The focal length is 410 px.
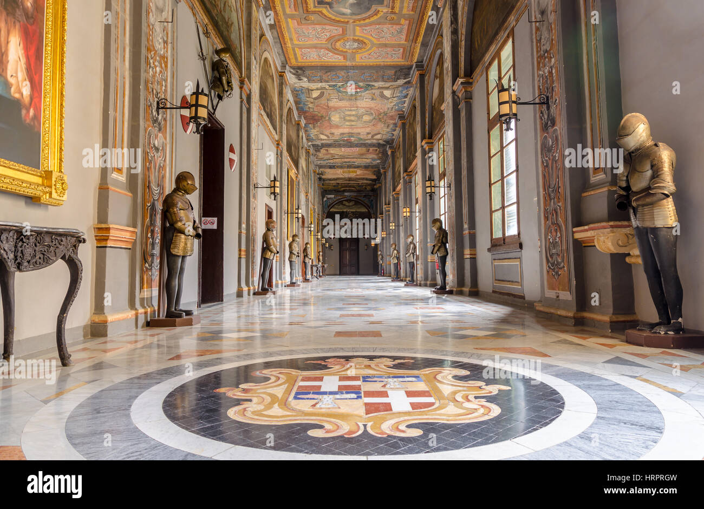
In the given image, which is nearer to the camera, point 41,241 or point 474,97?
point 41,241

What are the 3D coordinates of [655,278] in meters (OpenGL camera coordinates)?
(2.59, -0.21, -3.53)

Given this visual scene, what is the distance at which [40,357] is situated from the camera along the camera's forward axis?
314 centimetres

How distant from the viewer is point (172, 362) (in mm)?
2988

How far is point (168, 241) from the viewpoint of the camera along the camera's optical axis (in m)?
4.98

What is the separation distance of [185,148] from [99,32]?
2.41 m

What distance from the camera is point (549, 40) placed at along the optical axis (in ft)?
17.2

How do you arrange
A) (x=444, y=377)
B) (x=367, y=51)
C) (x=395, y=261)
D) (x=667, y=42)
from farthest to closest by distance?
(x=395, y=261)
(x=367, y=51)
(x=667, y=42)
(x=444, y=377)

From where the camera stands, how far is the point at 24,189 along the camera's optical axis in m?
3.08

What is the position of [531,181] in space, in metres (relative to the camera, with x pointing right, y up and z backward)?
(2.92, 1.18, -6.73)

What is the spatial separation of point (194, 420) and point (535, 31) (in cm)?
626

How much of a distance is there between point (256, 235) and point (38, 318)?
24.9 ft

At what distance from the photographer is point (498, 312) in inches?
248

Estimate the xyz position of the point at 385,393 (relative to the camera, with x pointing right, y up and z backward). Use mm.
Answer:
(172, -717, -2139)

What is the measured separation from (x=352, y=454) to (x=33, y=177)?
10.8 feet

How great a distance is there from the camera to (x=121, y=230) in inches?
169

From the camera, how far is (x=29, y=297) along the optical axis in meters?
3.21

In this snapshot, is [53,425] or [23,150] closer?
[53,425]

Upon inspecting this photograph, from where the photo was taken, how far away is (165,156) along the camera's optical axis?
539cm

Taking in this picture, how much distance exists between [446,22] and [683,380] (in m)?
10.7

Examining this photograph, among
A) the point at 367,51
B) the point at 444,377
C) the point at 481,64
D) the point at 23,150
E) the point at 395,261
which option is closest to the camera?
the point at 444,377

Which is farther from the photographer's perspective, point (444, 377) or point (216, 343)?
point (216, 343)
